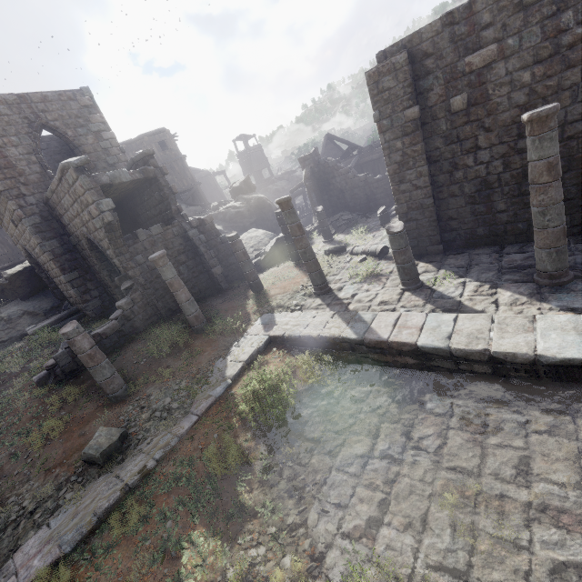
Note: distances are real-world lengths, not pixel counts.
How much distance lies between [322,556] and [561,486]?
340cm

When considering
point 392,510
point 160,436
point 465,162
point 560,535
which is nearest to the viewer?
point 560,535

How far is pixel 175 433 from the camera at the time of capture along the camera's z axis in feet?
23.4

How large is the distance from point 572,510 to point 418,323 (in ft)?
13.2

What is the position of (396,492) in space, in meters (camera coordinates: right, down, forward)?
(1.66, 3.18, 4.59)

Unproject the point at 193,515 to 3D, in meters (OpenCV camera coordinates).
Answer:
(-1.79, 4.11, 5.34)

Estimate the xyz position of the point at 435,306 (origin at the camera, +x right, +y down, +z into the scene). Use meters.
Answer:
(4.01, 0.42, 8.10)

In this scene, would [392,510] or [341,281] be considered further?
[341,281]

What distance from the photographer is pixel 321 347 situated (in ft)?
27.5

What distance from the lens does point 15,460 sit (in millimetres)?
7613

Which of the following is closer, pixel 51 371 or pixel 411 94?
pixel 411 94

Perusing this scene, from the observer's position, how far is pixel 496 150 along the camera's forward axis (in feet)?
28.6

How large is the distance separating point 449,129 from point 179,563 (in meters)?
12.4

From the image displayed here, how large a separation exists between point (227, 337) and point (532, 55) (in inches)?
468

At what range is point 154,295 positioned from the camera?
12516mm

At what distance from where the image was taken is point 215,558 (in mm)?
4574

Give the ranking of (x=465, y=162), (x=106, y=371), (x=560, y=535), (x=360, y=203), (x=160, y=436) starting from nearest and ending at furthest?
(x=560, y=535), (x=160, y=436), (x=106, y=371), (x=465, y=162), (x=360, y=203)

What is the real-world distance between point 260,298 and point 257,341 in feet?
11.7

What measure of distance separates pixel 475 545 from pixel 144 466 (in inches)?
249

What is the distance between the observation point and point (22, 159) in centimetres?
1324

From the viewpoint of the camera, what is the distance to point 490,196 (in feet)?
30.8

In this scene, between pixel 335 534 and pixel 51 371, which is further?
pixel 51 371

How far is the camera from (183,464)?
6469 millimetres
